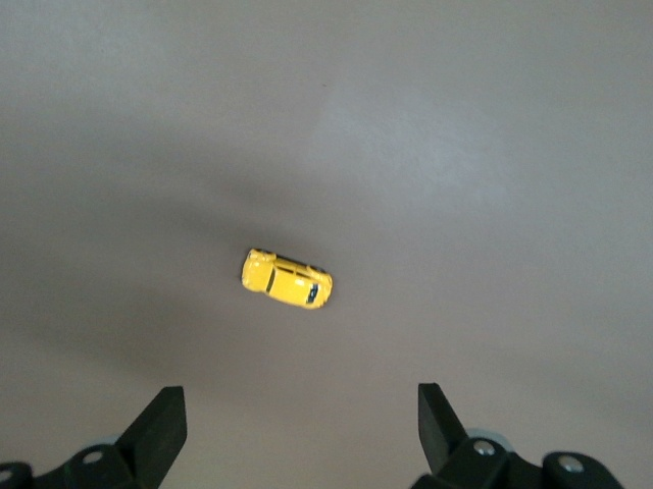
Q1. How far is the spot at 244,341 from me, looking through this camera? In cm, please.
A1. 49.9 cm

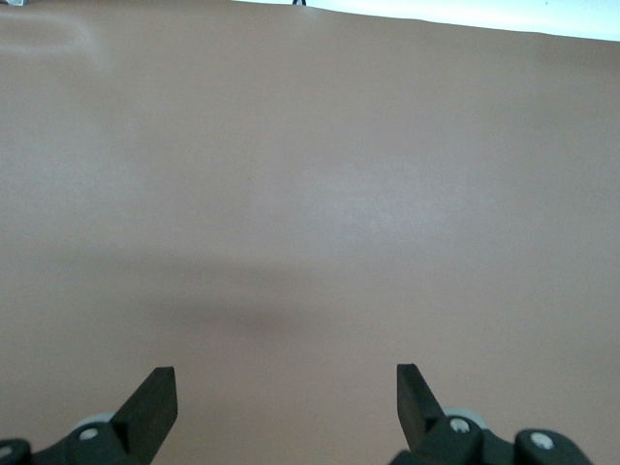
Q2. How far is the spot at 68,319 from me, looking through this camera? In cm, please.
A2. 60.6 cm

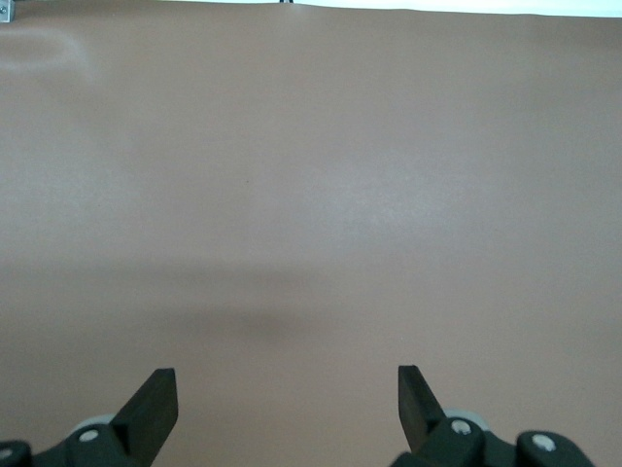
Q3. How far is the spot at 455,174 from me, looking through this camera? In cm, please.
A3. 58.9 cm

